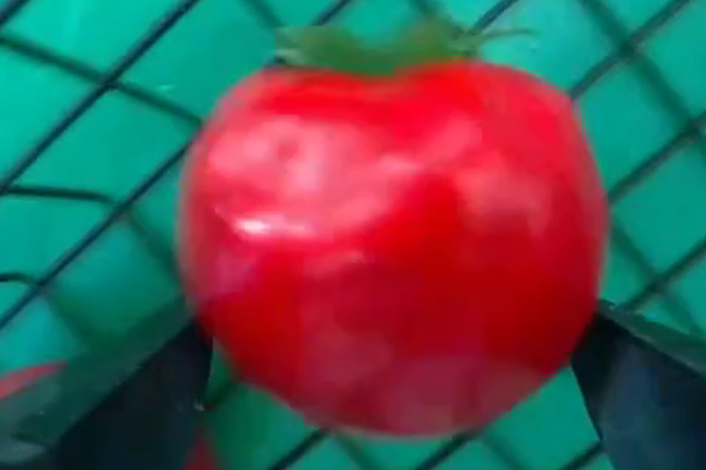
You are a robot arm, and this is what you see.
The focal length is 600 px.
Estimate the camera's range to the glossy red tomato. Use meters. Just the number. 0.075
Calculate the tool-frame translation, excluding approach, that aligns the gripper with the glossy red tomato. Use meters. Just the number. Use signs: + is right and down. -0.004, -0.026
